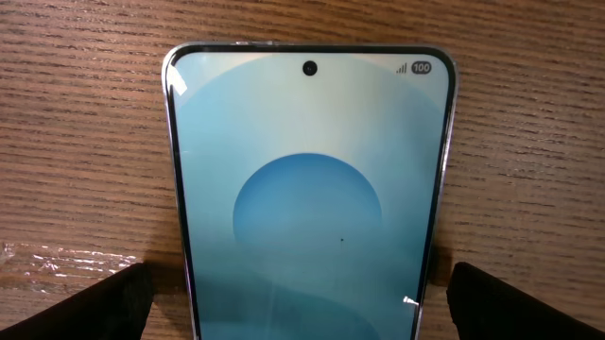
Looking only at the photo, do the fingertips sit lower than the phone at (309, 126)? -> yes
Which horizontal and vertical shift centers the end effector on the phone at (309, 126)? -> 0.3 centimeters right, 4.7 centimeters up
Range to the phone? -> ~8.1 centimeters
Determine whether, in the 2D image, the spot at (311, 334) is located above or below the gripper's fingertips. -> below
